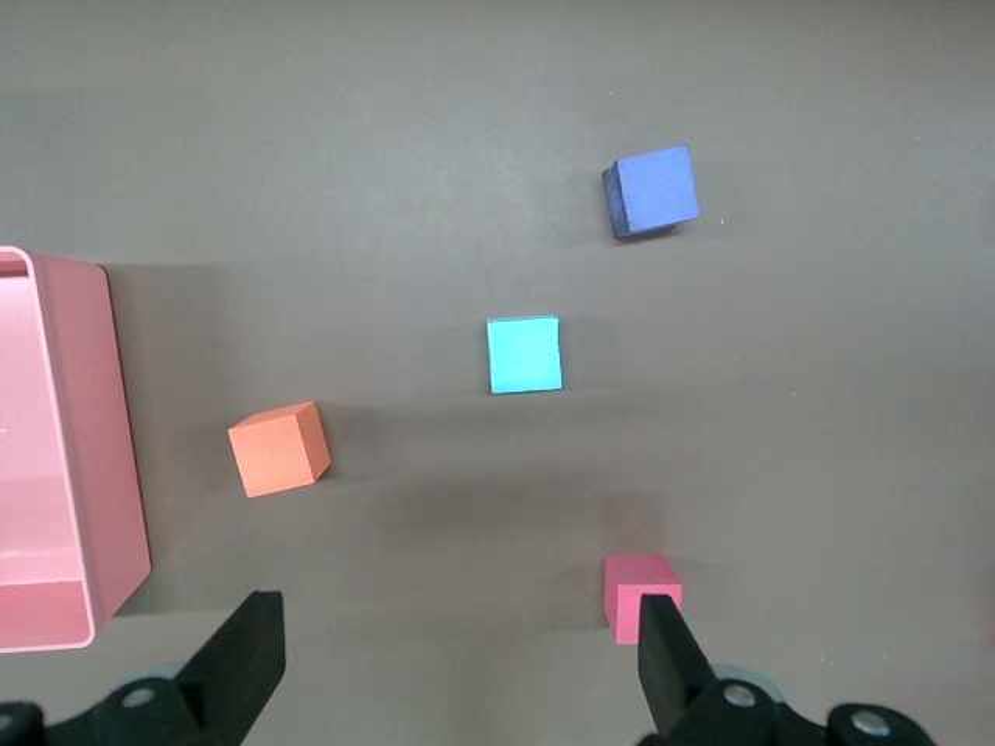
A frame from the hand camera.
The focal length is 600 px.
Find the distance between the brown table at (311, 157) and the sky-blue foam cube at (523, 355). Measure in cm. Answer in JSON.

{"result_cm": 25.5}

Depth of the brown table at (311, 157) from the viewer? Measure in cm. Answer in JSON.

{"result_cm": 52.6}

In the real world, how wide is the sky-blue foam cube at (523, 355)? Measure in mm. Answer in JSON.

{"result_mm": 59}

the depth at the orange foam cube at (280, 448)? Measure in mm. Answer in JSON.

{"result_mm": 505}

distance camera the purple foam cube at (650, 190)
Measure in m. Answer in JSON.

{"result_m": 0.483}

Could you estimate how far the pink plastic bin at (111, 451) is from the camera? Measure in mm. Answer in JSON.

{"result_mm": 522}

